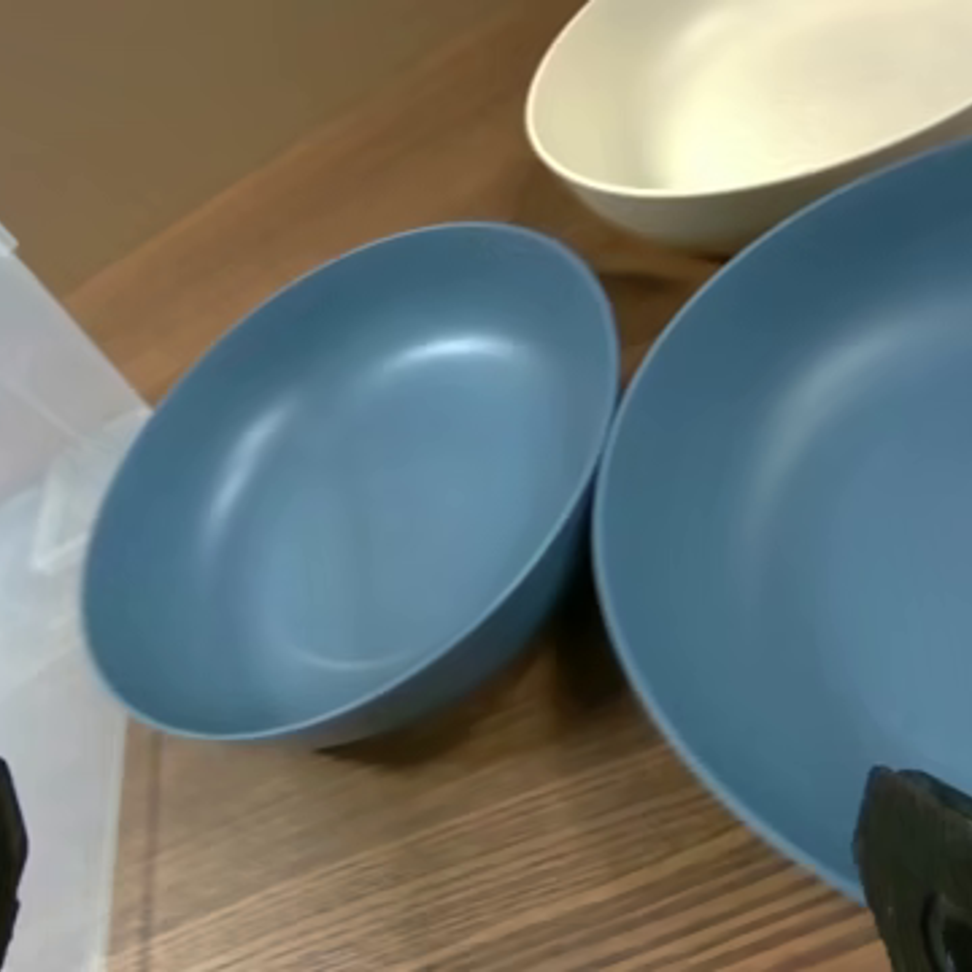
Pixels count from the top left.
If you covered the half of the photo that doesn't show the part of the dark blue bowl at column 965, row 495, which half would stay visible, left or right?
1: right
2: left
1: right
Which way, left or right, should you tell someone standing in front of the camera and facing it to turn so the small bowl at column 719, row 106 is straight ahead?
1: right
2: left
2: left
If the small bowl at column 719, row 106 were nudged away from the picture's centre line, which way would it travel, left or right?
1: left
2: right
2: right
